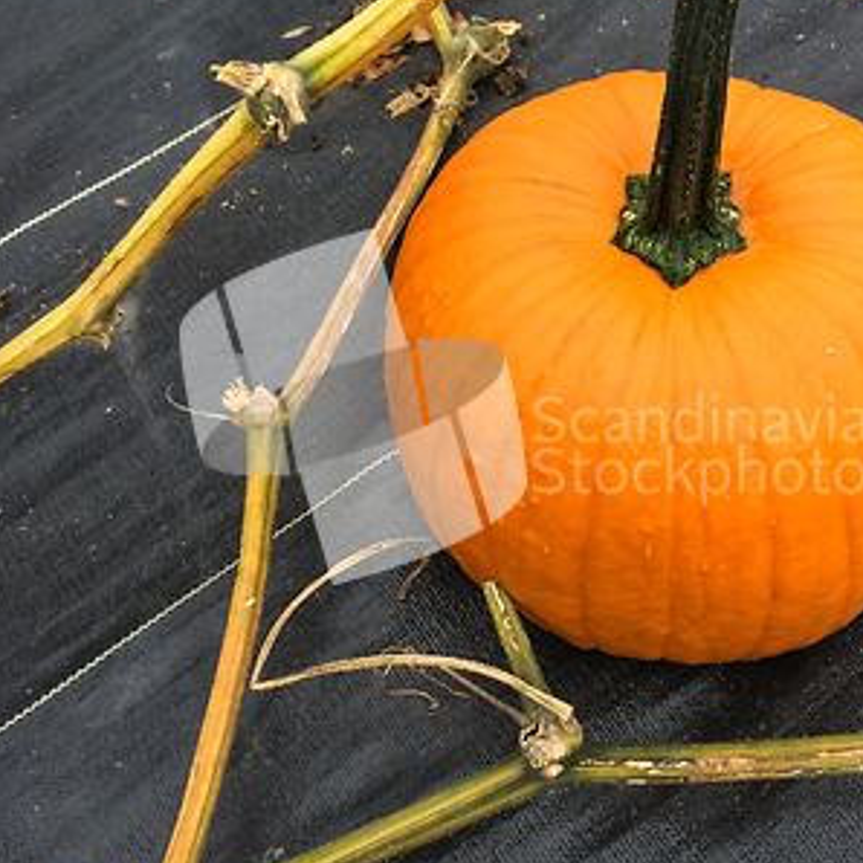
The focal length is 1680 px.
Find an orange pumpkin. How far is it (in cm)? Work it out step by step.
Pixel: (705, 375)
Opposite edges: (548, 97), (844, 624)
Span in pixels = sqrt((844 - 548)**2 + (624 - 97)**2) = 604 px
True span ~ 19.2 cm
Depth = focal length * true span / span in pixels = 1680 * 19.2 / 604 = 53.4 cm
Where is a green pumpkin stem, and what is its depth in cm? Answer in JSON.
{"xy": [696, 79], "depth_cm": 48.6}
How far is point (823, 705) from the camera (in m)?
0.608
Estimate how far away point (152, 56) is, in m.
0.725
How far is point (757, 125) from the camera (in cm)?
56.2
